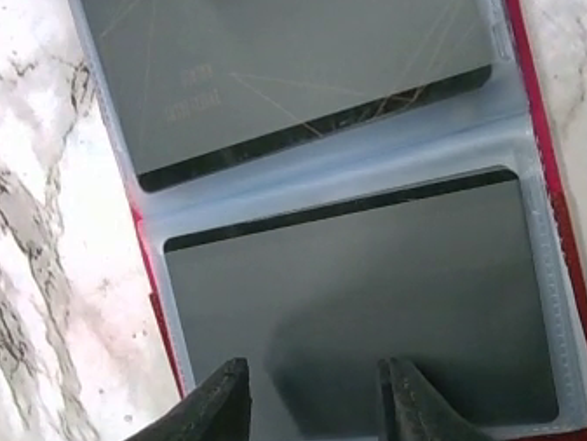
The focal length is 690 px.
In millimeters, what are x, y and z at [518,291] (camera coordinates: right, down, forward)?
(47, 15, 139)

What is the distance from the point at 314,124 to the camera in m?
0.149

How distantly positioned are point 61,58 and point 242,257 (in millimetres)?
76

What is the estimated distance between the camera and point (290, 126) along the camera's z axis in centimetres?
15.1

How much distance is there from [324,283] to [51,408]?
0.102 meters

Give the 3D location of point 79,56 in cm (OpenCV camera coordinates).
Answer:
(-5.5, -4.2, 18.6)

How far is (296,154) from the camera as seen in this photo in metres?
0.151

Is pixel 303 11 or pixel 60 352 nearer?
pixel 303 11

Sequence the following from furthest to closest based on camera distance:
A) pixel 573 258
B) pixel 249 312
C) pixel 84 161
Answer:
pixel 84 161 > pixel 249 312 > pixel 573 258

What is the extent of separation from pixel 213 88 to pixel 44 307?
0.087 metres

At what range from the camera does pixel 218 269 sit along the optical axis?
16.3 cm

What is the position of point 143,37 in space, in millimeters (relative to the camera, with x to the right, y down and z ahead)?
(-34, -41, 162)

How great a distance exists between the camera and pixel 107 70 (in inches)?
6.56

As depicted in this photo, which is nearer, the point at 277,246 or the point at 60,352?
the point at 277,246

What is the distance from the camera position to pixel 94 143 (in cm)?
18.7

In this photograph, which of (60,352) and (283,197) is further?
(60,352)

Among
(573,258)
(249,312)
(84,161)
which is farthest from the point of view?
(84,161)

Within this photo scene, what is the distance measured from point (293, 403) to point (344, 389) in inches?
0.54

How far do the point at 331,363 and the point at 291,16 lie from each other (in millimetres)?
76

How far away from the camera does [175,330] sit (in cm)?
17.2

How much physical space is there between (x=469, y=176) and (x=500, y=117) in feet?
0.043

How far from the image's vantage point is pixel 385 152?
14.4 centimetres

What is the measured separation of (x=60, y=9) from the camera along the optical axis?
18.8 cm
